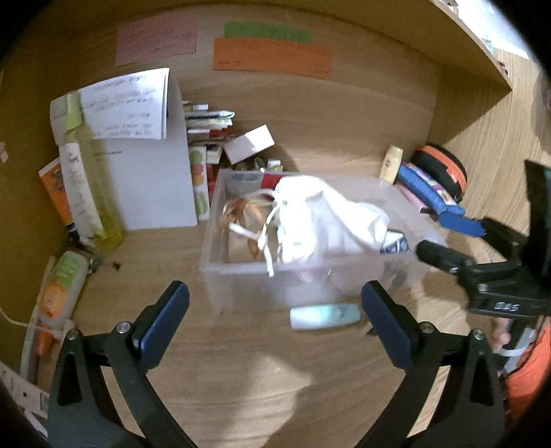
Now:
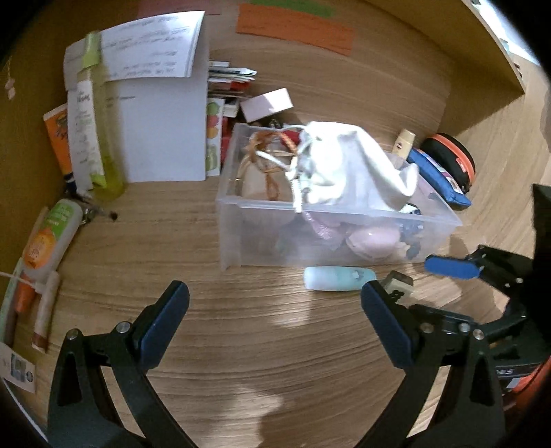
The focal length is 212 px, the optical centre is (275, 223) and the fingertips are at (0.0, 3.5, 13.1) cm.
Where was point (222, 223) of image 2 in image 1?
[208, 283]
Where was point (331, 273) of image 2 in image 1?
[314, 313]
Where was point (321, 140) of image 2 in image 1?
[289, 205]
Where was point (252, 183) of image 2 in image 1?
[236, 237]
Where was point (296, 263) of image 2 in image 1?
[283, 304]
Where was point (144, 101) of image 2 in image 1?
[129, 156]
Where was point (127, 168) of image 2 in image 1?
[124, 217]
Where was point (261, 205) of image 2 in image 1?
[240, 270]
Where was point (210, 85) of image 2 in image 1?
[190, 136]
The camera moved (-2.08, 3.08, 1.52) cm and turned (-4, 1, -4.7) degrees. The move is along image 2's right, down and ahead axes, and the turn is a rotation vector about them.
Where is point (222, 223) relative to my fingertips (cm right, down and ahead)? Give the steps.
Match in image 1: (208, 283)
Lens distortion: too large to triangulate
Depth by eye ≈ 13.8 cm
Right of the camera = (x - centre x) · depth / focal length = (222 - 275) · 13.8 / 212 = -3.5 cm
Down from the camera = (y - centre y) · depth / focal length = (223 - 223) · 13.8 / 212 = 0.0 cm
Offset = (right, down, depth) - fingertips = (-3.5, 0.0, 13.8) - (0.0, 3.5, 13.1) = (-3.5, -3.5, 0.7) cm
If I closed now, would that point be between the fingertips? no
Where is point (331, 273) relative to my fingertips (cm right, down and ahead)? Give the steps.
Match in image 1: (314, 313)
Lens distortion: small
Corrected for the turn = (314, 313) rotated by (4, -1, 4.7) degrees = (303, 298)
Parallax in x = 303 - 331 = -28 px
Pixels from centre = 303 - 275 = 28 px
Depth = (focal length · move right - pixels from centre · move ahead) / parallax = (212 · (-2.08) - 28 · 1.52) / (-28) = (-440.96 - 42.56) / (-28) = -483.52 / (-28) = 17.3 cm
Right of the camera ≈ 4.8 cm
Down from the camera ≈ 4.3 cm
Offset = (right, down, depth) - fingertips = (4.8, 4.3, 17.3) - (0.0, 3.5, 13.1) = (4.8, 0.8, 4.2) cm
If I closed now, would that point be between the fingertips? no
